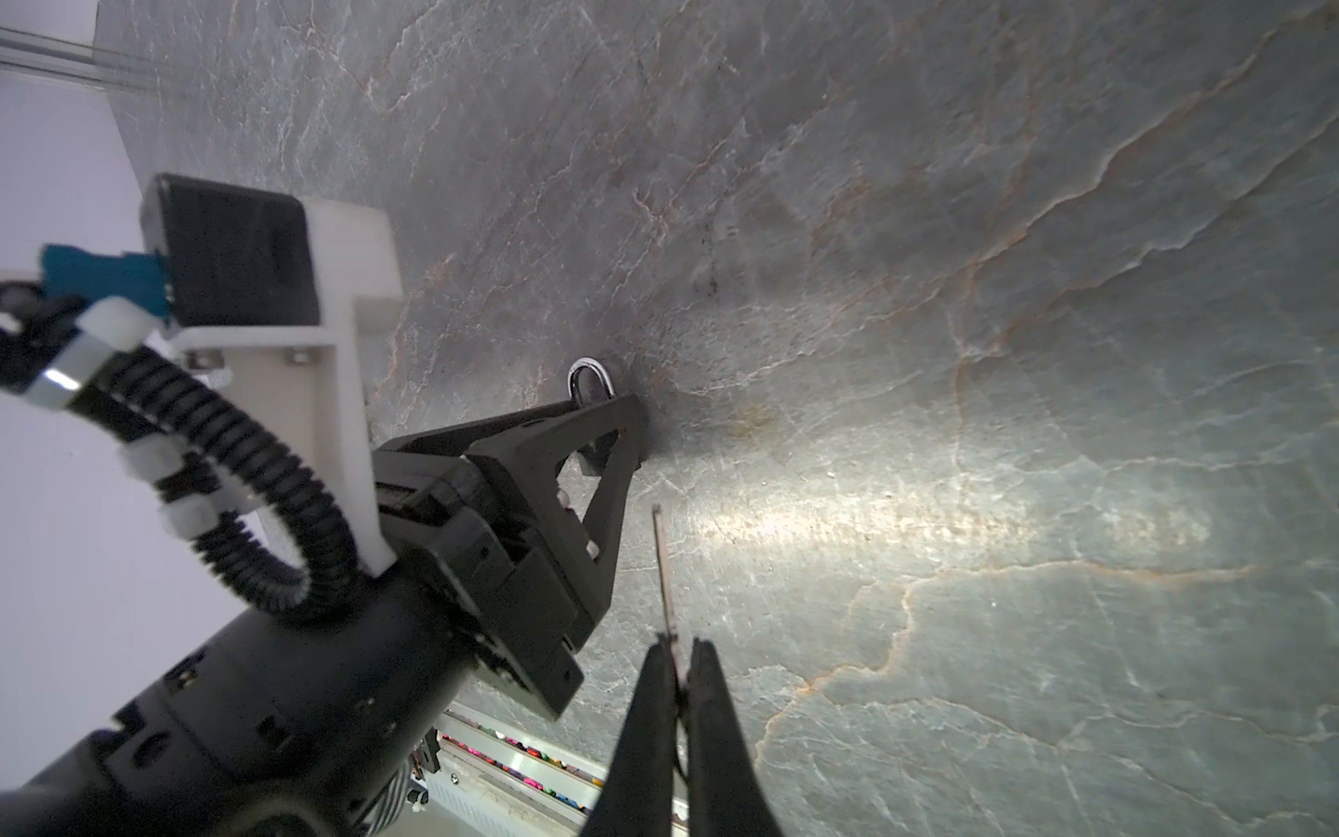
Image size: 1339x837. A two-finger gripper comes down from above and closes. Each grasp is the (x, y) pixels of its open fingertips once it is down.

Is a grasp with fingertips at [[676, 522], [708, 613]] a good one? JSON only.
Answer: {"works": true}

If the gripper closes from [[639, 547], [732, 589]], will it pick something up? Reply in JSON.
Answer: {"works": false, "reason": "slips"}

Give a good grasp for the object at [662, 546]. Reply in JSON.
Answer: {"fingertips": [[653, 573], [702, 541]]}

